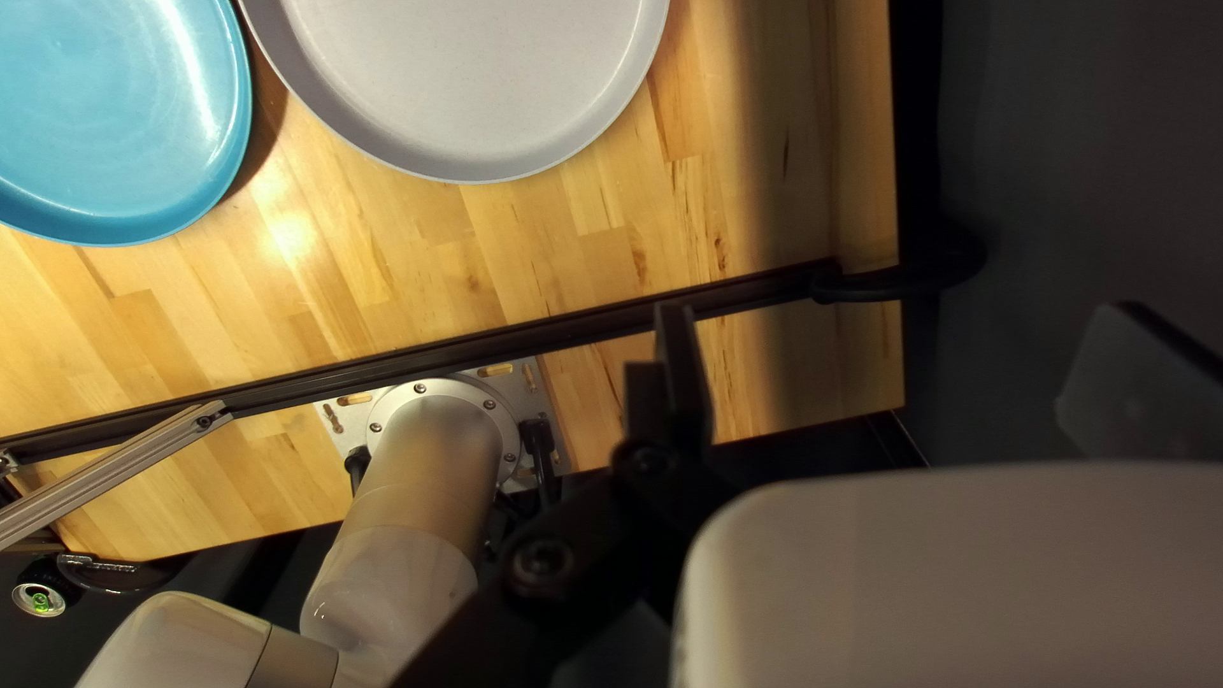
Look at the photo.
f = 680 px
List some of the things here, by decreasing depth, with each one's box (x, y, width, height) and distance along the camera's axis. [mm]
- blue plate: [0, 0, 252, 246], 440 mm
- gray plate: [241, 0, 427, 183], 434 mm

